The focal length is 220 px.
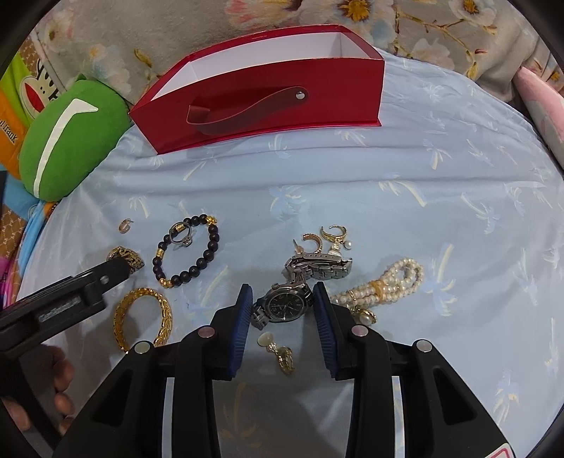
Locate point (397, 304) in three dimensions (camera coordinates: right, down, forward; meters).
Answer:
(0.069, 0.041, 0.116)

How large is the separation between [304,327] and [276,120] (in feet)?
0.74

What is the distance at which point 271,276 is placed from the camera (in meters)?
0.14

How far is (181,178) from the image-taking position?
221mm

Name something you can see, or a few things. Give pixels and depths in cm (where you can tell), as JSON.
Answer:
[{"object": "pearl bracelet", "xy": [388, 282]}, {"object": "silver watch", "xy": [286, 305], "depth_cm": 12.0}, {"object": "gold bangle", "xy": [141, 317]}, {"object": "red open box", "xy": [268, 95], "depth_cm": 20.5}, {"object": "small earring", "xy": [279, 351], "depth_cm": 11.3}]

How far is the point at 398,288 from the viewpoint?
0.391 feet

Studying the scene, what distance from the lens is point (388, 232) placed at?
0.472 ft

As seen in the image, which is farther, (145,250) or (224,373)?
(145,250)

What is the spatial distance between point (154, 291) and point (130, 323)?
0.04m

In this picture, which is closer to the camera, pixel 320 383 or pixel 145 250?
pixel 320 383

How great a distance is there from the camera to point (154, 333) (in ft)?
0.42

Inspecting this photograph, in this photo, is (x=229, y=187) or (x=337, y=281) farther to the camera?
(x=229, y=187)

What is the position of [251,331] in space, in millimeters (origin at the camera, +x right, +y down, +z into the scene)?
(-19, 57, 122)

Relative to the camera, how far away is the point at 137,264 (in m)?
0.16

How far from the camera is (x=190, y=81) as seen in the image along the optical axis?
0.34 m

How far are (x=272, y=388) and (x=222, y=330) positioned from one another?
0.06 meters

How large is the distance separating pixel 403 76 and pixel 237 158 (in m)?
0.35

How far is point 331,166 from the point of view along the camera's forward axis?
0.624 ft
